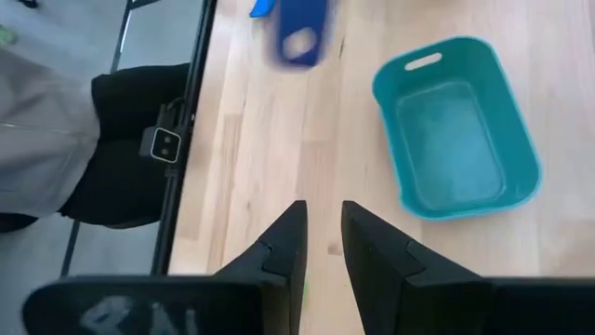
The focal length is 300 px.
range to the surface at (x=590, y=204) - 24.5 cm
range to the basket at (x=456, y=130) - 29.9 cm
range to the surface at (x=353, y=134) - 34.8 cm
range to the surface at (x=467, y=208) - 27.6 cm
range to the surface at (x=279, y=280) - 5.5 cm
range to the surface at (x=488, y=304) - 3.9 cm
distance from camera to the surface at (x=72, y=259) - 176.5 cm
